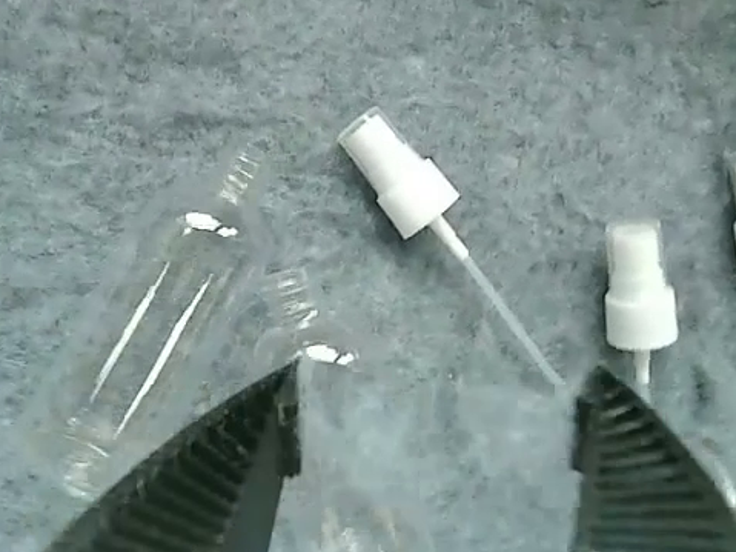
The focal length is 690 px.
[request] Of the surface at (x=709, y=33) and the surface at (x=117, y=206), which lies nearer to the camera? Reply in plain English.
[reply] the surface at (x=117, y=206)
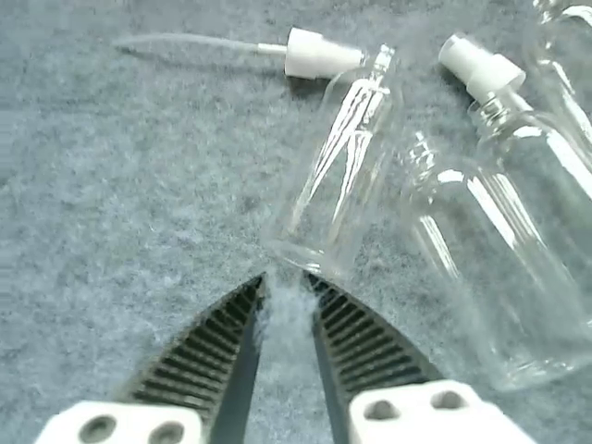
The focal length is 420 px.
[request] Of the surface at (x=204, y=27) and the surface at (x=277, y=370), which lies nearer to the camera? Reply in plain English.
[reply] the surface at (x=277, y=370)
